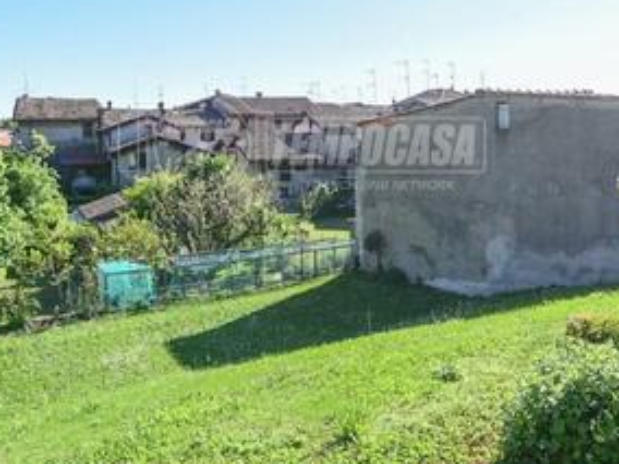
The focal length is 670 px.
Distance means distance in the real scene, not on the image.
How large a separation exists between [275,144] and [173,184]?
1817 centimetres

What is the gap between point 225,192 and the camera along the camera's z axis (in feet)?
78.1

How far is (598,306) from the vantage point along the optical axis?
33.9ft

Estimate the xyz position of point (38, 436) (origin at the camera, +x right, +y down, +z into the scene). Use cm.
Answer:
(-327, 242, 845)

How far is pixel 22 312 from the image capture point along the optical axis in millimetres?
17339

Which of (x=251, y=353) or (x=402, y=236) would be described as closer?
(x=251, y=353)

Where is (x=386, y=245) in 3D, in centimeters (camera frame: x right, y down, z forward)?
(210, 30, 1855)

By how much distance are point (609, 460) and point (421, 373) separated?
307 centimetres

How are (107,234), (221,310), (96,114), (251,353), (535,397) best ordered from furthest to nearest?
(96,114), (107,234), (221,310), (251,353), (535,397)

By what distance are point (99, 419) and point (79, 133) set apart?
4870 cm

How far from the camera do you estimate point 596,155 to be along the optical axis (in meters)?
14.1

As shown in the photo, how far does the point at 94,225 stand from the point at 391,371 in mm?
19709

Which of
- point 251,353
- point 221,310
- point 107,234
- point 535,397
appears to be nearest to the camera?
point 535,397

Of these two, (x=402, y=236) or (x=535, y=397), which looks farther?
(x=402, y=236)

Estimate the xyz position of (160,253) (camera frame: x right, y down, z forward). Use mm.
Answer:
(-4497, 591, 20383)

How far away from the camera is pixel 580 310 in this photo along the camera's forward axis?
33.5 feet

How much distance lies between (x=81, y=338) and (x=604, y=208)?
38.3 feet

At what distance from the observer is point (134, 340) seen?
48.3ft

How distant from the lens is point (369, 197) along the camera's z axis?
62.5 feet

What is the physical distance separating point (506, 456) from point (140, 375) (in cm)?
833

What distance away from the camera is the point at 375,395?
23.2ft

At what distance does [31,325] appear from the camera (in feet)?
56.3
